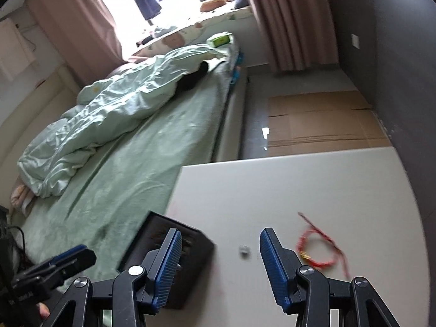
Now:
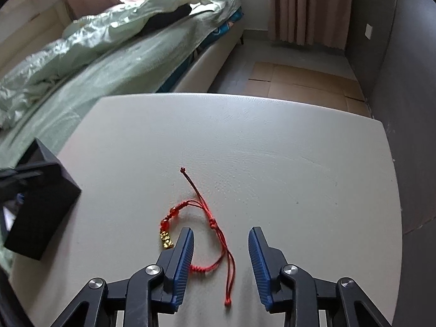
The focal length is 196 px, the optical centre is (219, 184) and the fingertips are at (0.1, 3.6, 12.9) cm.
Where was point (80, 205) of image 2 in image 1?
[218, 256]
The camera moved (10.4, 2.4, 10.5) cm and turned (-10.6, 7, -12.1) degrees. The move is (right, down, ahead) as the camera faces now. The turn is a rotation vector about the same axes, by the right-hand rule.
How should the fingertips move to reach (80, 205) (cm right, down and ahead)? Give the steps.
Same point in image 1: (218, 256)
Lens distortion: too large to triangulate
Depth ≈ 17.4 cm
Right of the camera ≈ -15.2 cm
Down from the camera ≈ 2.3 cm
From the fingertips = (right, down, depth) - fingertips = (-15.2, 2.3, 17.4) - (0.1, 3.6, 12.9) = (-15.3, -1.3, 4.5) cm
If I closed now, would that point be between the fingertips? no
